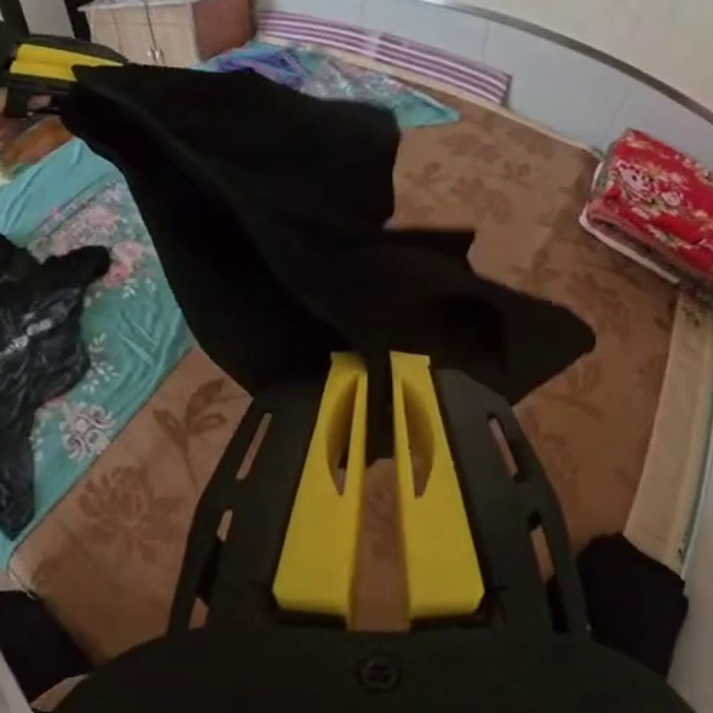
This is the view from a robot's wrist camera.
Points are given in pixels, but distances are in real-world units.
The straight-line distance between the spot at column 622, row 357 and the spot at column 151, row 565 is 0.94 meters.
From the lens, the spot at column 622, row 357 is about 0.72 meters away.
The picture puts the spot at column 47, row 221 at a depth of 0.89 meters.
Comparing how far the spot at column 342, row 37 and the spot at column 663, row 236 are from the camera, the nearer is the spot at column 663, row 236.
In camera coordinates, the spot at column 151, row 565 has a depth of 0.52 meters.
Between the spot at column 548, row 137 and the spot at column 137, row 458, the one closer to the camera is the spot at column 137, row 458.
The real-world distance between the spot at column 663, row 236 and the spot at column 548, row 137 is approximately 0.61 meters.
